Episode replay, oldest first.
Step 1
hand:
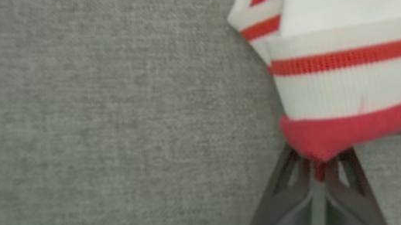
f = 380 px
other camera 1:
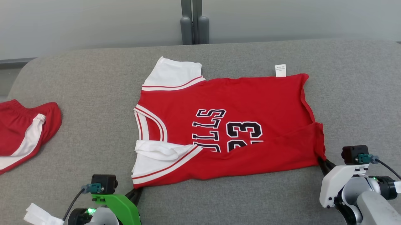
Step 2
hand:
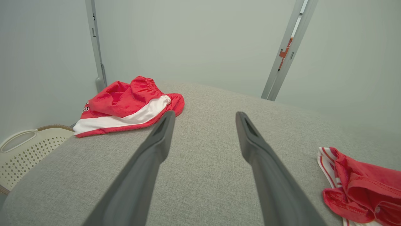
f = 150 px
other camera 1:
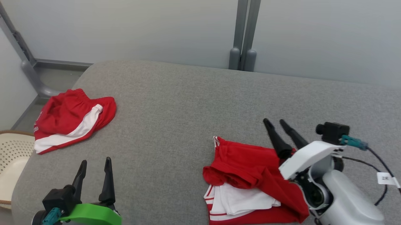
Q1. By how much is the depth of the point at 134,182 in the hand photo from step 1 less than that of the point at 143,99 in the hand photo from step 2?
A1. 21.5 cm

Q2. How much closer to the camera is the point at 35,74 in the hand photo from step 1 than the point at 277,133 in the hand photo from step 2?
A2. 23.2 cm

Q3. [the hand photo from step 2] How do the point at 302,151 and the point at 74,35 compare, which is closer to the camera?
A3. the point at 302,151

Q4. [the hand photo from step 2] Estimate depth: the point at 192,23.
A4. 74.4 cm

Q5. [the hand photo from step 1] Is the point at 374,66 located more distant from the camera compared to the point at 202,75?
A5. no

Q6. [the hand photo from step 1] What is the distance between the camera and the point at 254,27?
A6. 10.1 cm

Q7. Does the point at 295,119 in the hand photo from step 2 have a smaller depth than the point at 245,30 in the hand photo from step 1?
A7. no

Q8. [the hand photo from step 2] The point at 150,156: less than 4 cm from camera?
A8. no

